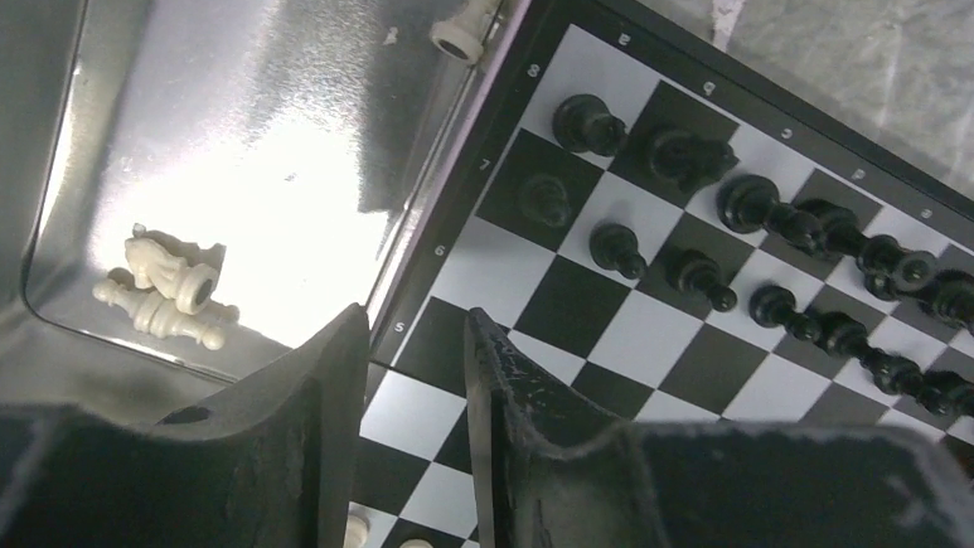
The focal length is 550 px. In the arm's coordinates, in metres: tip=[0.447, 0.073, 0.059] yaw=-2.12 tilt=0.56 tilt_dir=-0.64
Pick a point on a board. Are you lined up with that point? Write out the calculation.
Board: pixel (668, 359)
Spot straight below the gripper: (414, 267)
Gap right in the picture ≈ 0.093 m
Gap up in the picture ≈ -0.037 m
Picture right, in the arm's axes = (cos(yaw), sin(yaw)) = (cos(-2.12), sin(-2.12)) = (-0.522, -0.853)
Picture up, in the arm's axes = (-sin(yaw), cos(yaw)) = (0.853, -0.522)
Move = gap right × picture right + gap up × picture up = 0.093 × (-0.522, -0.853) + (-0.037) × (0.853, -0.522) = (-0.080, -0.060) m
Target = tip + move = (0.447, 0.073) + (-0.080, -0.060) = (0.367, 0.013) m
Length of the move = √((-0.080)² + (-0.060)²) = 0.100 m
Lined up (within 0.02 m)? 0.100 ≥ 0.02, so no
